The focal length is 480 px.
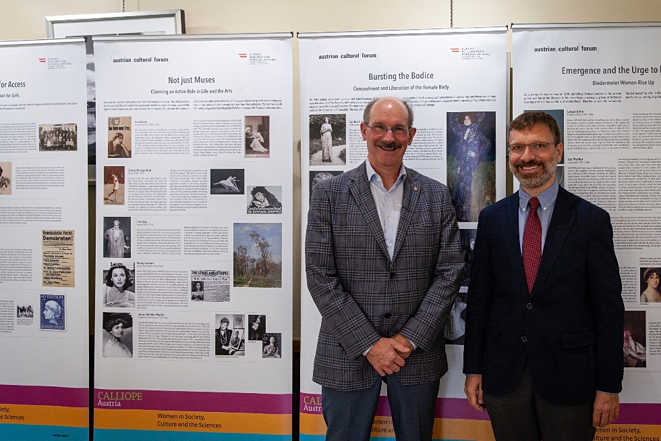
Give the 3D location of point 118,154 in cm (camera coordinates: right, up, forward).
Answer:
(-116, 36, 262)

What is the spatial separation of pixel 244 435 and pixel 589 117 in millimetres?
2454

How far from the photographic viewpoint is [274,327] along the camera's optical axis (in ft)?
8.40

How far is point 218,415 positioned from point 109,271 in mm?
987

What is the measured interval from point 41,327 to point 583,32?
3.31m

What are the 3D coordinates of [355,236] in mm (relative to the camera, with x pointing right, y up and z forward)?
(101, -64, 1963)

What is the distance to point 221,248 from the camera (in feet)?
8.50

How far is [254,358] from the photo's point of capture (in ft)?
8.45

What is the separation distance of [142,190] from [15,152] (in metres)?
0.82

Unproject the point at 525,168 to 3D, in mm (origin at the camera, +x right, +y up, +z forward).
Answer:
(781, 208, 1915)

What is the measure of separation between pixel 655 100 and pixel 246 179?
211 cm

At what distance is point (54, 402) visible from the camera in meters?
2.71

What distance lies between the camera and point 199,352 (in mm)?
2598

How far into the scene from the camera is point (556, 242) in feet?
5.98

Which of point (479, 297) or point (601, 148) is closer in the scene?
point (479, 297)

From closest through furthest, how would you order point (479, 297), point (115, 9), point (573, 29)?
point (479, 297)
point (573, 29)
point (115, 9)

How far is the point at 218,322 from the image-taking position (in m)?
2.58

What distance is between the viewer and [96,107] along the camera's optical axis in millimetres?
2652

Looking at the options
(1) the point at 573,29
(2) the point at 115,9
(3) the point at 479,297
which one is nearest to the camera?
(3) the point at 479,297

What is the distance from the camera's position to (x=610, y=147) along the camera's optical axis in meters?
2.41

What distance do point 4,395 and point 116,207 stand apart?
1.28m

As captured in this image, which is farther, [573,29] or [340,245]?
[573,29]

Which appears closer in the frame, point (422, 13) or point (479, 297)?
point (479, 297)
